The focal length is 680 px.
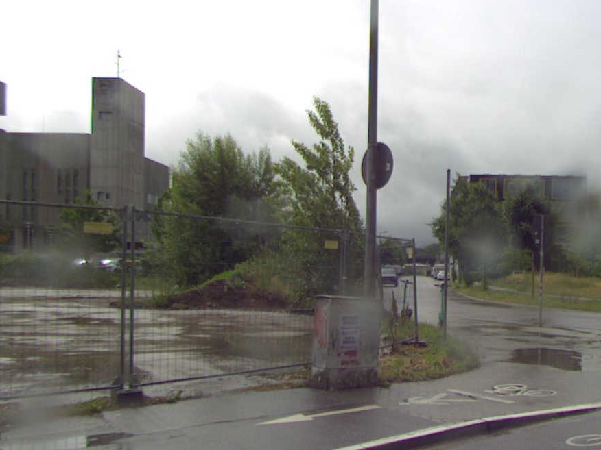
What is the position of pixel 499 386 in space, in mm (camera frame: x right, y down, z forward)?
(2527, 1978, 8326)

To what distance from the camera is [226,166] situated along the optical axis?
38909mm

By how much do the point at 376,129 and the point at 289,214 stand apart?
1125 centimetres

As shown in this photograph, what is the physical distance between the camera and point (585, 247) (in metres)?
68.2

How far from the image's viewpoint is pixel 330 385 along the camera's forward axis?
7873mm

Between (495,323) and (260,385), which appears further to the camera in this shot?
(495,323)

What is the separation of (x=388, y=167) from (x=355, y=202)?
576 inches

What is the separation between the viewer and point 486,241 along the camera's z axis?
148ft

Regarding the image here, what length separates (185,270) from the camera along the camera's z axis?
122 feet

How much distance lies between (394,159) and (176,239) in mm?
29727

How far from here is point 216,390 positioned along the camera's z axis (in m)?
8.10

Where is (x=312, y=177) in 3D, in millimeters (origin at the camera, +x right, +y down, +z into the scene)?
(415, -1400, 21226)

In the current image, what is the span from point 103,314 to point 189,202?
62.4 feet

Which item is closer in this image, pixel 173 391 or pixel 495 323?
pixel 173 391

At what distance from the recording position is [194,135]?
1605 inches

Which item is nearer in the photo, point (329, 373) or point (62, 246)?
point (329, 373)

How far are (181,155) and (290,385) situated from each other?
110 feet

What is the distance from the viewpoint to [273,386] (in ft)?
27.2

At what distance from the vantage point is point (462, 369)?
9.78m

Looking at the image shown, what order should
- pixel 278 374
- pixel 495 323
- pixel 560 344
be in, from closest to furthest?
1. pixel 278 374
2. pixel 560 344
3. pixel 495 323

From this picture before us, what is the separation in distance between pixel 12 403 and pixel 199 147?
3379 centimetres

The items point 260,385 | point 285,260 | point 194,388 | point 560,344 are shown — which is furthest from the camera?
point 285,260

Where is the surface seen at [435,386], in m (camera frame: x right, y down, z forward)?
(1.67, 1.93, 8.21)
